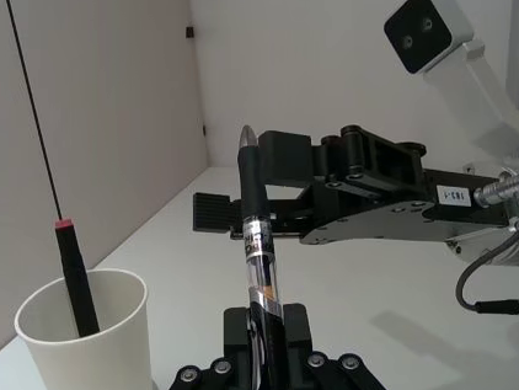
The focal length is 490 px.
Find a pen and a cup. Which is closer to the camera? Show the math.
Pen: at (267, 330), depth ≈ 15.6 cm
Cup: at (95, 375), depth ≈ 30.8 cm
Compare the depths: 15.6 < 30.8
Closer to the camera: pen
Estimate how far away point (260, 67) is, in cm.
83.0
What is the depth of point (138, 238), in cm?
67.7
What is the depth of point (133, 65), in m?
0.679
